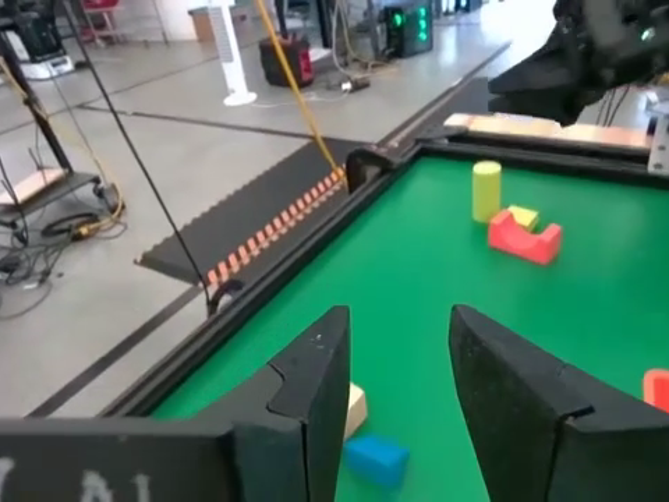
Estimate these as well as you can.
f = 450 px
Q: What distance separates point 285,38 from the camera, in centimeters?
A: 405.8 centimeters
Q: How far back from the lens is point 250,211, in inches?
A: 91.7 inches
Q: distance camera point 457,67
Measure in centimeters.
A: 381.2 centimeters
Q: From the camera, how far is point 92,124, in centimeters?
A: 384.2 centimeters
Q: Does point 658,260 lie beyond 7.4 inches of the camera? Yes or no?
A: yes
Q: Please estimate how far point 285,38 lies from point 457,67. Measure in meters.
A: 1.549 meters
